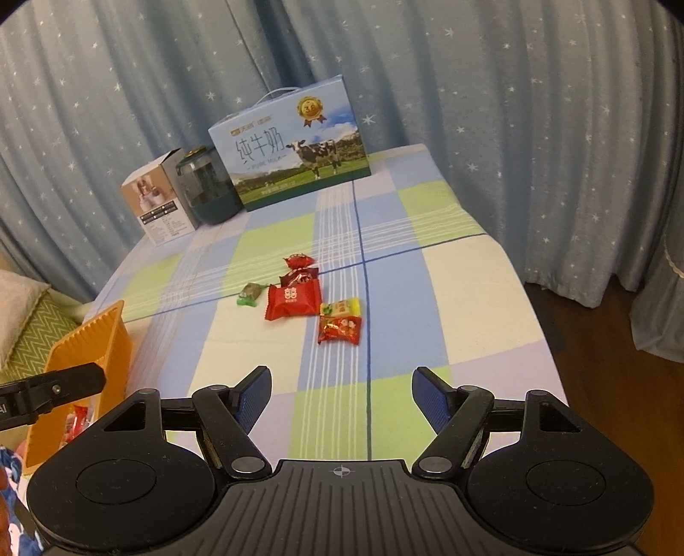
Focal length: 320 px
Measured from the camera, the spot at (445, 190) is 48.5 cm away.
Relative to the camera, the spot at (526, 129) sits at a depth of 72.3 cm.
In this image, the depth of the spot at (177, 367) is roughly 37.9 cm.
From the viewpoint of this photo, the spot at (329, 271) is 42.3 cm away.
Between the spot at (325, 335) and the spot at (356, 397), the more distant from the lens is the spot at (325, 335).
